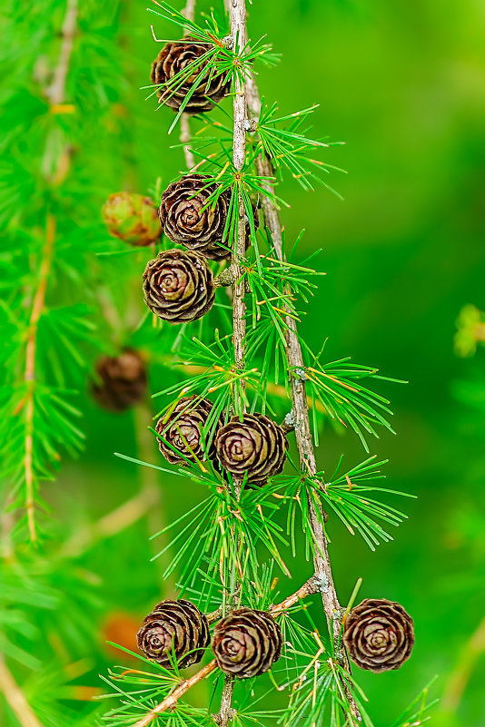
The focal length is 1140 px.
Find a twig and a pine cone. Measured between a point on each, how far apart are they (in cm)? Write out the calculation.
Twig: at (301, 411), depth ~ 33.4 cm
Pine cone: at (198, 216), depth ~ 32.0 cm
Offset across the image ~ 6.3 cm
Depth offset = 33.4 - 32.0 = 1.4 cm
Total distance = sqrt(offset across the image**2 + depth offset**2) = sqrt(6.3**2 + 1.4**2) = 6.5 cm
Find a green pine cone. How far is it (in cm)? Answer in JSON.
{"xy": [132, 218], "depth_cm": 40.4}
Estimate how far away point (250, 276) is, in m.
0.324
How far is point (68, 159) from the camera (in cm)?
53.0
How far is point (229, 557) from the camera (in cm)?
32.1
